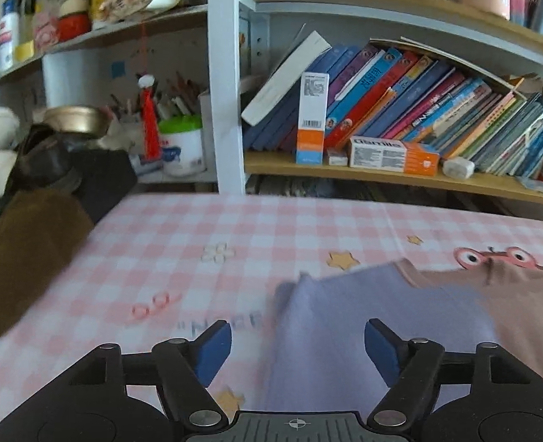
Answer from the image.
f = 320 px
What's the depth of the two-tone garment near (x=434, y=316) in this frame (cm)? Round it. 24 centimeters.
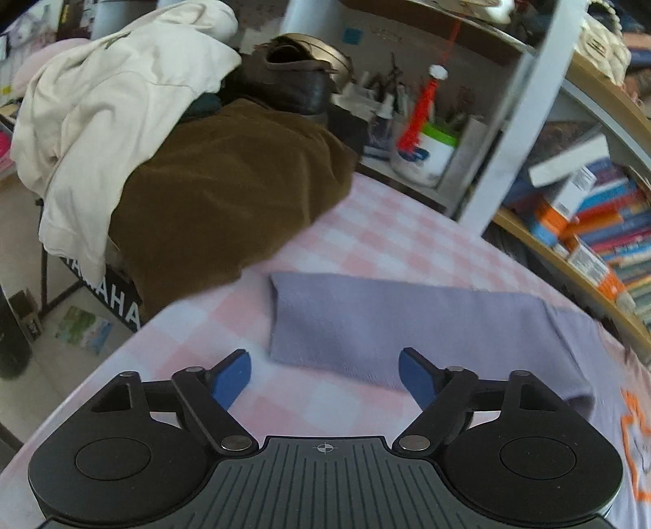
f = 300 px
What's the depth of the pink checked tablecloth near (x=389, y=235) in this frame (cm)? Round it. 31 centimeters.
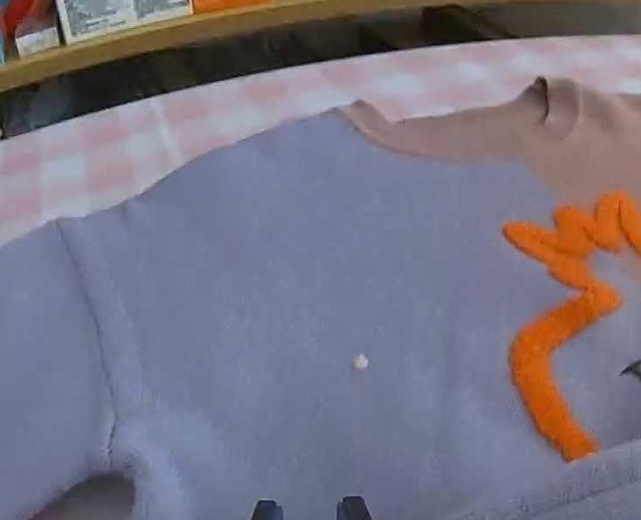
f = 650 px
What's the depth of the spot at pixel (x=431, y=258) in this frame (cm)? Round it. 25 centimeters.
